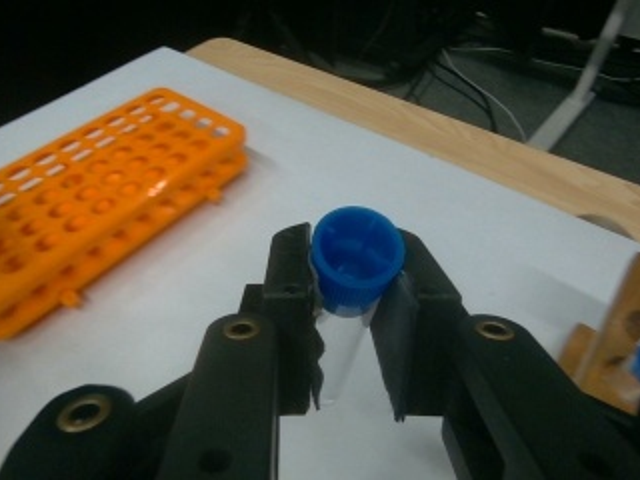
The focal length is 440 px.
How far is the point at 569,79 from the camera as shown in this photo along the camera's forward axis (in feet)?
5.51

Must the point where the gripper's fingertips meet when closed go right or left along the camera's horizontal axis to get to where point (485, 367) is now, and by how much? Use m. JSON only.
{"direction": "right", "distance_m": 0.020}

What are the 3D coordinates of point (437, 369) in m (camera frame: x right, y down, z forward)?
(0.021, 0.023, 0.078)

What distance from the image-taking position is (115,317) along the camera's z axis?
300mm

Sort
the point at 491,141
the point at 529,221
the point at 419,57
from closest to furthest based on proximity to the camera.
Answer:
the point at 529,221, the point at 491,141, the point at 419,57

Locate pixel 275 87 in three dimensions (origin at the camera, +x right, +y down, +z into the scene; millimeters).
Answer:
(-56, -189, 534)

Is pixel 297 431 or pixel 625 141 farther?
pixel 625 141

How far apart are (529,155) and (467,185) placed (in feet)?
0.35

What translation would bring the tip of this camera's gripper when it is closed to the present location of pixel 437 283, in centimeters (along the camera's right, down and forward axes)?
(1.7, 0.1, -3.5)

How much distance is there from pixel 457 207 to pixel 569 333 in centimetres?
12.7

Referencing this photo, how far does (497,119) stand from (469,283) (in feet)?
4.53

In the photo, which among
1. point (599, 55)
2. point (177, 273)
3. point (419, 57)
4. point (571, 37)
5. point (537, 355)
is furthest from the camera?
point (571, 37)

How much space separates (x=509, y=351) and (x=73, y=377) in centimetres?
28.6

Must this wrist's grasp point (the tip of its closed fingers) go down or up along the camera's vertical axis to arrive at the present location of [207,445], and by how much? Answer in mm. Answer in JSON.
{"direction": "down", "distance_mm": 16}

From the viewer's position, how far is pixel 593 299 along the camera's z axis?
307 millimetres

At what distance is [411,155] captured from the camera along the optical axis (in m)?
0.41

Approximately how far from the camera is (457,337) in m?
0.07

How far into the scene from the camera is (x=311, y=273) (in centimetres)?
8.0

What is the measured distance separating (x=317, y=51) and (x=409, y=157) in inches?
50.12

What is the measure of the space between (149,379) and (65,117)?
34.7cm

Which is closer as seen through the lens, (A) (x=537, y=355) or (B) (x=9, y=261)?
(A) (x=537, y=355)

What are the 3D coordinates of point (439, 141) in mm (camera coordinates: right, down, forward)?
(124, -103, 459)

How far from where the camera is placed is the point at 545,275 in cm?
32.1

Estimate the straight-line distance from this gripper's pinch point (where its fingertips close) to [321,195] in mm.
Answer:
271

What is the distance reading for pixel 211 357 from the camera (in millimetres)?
63

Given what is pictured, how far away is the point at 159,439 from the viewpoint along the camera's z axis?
6.0 centimetres

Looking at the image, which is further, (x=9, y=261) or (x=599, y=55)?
(x=599, y=55)
